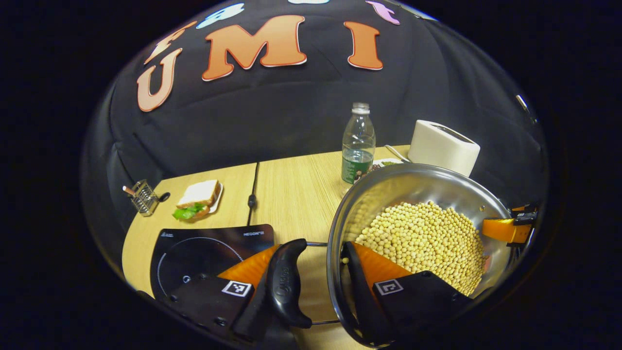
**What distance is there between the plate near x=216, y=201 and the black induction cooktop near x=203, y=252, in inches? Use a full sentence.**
As the crow flies, the plate near x=216, y=201 to the black induction cooktop near x=203, y=252 is 7.7in.

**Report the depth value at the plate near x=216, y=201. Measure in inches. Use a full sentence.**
The distance from the camera to the plate near x=216, y=201 is 13.8in.

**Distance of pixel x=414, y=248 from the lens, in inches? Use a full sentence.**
Looking through the camera, pixel x=414, y=248 is about 5.7in away.

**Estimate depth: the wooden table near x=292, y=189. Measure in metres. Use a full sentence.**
The depth of the wooden table near x=292, y=189 is 0.390m.

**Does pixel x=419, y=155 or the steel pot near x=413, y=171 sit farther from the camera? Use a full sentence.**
Comparing pixel x=419, y=155 with the steel pot near x=413, y=171, the object at greater depth is pixel x=419, y=155.

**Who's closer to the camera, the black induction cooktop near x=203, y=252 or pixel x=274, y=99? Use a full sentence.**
Comparing the black induction cooktop near x=203, y=252 and pixel x=274, y=99, the smaller distance from the camera belongs to the black induction cooktop near x=203, y=252.

